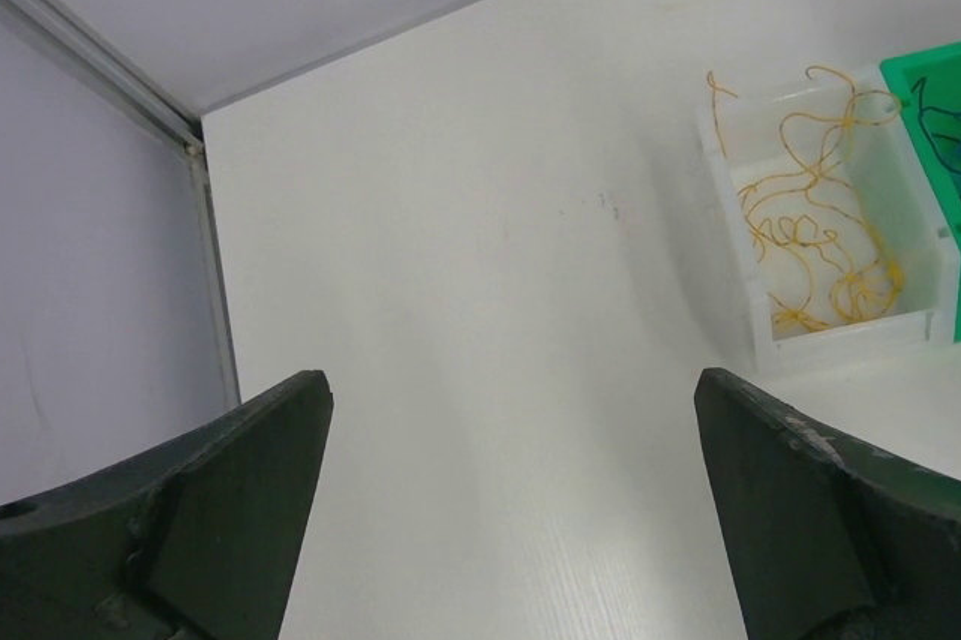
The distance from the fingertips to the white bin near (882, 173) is 377 mm.
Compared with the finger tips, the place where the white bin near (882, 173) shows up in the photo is higher.
